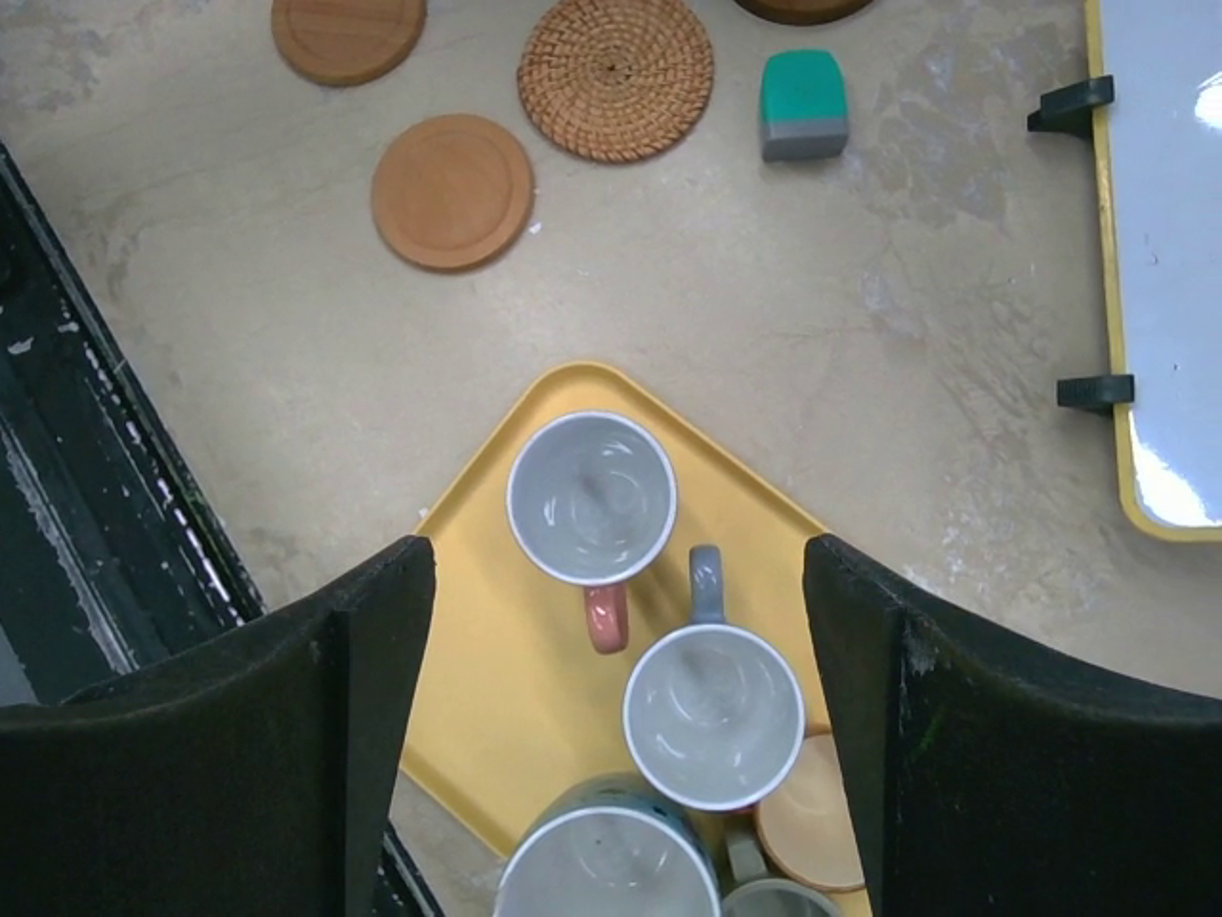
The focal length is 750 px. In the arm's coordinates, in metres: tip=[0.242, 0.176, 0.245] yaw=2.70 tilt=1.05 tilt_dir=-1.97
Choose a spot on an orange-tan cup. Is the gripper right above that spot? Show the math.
Orange-tan cup: pixel (592, 495)
Going straight down, the gripper lands at: (647, 566)
Error right in the picture ~ -0.030 m
Error up in the picture ~ 0.038 m
Picture right, in the arm's axes = (cos(yaw), sin(yaw)) = (cos(2.70), sin(2.70)) = (-0.904, 0.427)
Picture up, in the arm's axes = (-sin(yaw), cos(yaw)) = (-0.427, -0.904)
Move = error right * picture right + error up * picture up = -0.030 * (-0.904, 0.427) + 0.038 * (-0.427, -0.904) = (0.011, -0.047) m
Target = tip + move = (0.242, 0.176) + (0.011, -0.047) = (0.253, 0.129) m
Distance to move = sqrt(0.011**2 + (-0.047)**2) = 0.048 m
Lined up (within 0.02 m)? 0.048 >= 0.02, so no
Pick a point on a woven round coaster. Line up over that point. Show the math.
Woven round coaster: pixel (613, 71)
Going straight down, the gripper lands at: (647, 566)
Error right in the picture ~ -0.020 m
Error up in the picture ~ 0.272 m
Picture right, in the arm's axes = (cos(yaw), sin(yaw)) = (cos(2.70), sin(2.70)) = (-0.904, 0.427)
Picture up, in the arm's axes = (-sin(yaw), cos(yaw)) = (-0.427, -0.904)
Move = error right * picture right + error up * picture up = -0.020 * (-0.904, 0.427) + 0.272 * (-0.427, -0.904) = (-0.098, -0.254) m
Target = tip + move = (0.242, 0.176) + (-0.098, -0.254) = (0.144, -0.078) m
Distance to move = sqrt((-0.098)**2 + (-0.254)**2) = 0.272 m
Lined up before moving (within 0.02 m)? 0.272 >= 0.02, so no
